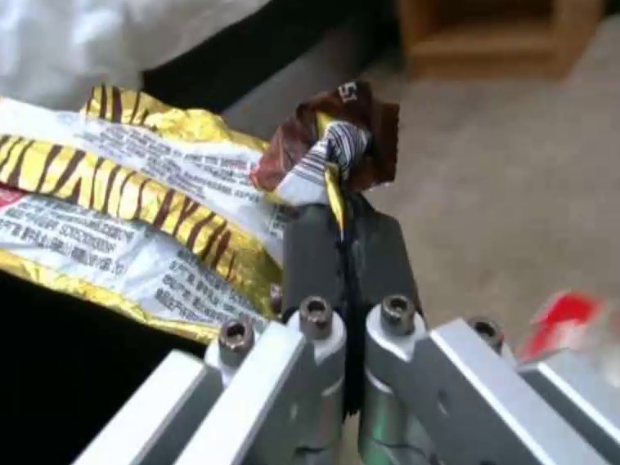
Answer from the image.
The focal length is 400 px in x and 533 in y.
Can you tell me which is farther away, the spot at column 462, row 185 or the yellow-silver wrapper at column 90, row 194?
spot at column 462, row 185

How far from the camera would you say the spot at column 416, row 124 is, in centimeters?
97.3

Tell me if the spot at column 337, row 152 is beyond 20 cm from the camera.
No.

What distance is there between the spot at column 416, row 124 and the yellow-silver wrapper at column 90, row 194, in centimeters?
90.4

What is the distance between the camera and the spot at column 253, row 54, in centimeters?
88.7

